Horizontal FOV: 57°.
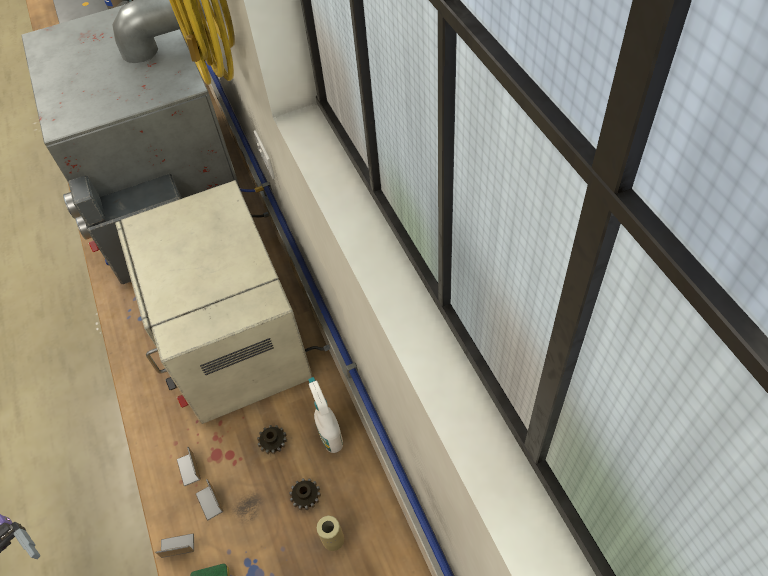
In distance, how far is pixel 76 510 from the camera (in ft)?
9.403

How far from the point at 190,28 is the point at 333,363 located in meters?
1.050

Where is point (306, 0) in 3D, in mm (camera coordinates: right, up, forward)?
(-167, 618, 1512)

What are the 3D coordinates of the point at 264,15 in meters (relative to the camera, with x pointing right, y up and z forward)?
(-0.260, 0.593, 1.530)

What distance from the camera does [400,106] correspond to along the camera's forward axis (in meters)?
1.204

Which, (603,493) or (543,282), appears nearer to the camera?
(543,282)

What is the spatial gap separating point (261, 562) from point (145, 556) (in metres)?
1.114

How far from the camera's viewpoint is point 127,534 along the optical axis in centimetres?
279.5

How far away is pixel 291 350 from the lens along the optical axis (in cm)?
200.2

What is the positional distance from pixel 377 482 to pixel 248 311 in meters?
0.599

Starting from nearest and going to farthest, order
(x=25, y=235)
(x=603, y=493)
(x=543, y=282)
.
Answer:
(x=543, y=282) → (x=603, y=493) → (x=25, y=235)

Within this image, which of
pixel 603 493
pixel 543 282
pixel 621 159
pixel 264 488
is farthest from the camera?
pixel 264 488

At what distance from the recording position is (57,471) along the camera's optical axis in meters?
2.970

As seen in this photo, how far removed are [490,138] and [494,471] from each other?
1.892 ft

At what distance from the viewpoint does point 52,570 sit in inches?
107.56

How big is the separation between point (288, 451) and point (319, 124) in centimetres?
93.8

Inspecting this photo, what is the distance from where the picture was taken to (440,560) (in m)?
1.681

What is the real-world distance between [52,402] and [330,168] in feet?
7.240

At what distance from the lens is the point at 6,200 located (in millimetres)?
3936

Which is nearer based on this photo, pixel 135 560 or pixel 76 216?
pixel 76 216

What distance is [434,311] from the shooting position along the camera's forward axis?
1.378 meters

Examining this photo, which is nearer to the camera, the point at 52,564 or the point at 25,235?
the point at 52,564

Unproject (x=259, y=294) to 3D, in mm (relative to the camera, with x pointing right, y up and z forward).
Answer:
(-337, -18, 1902)
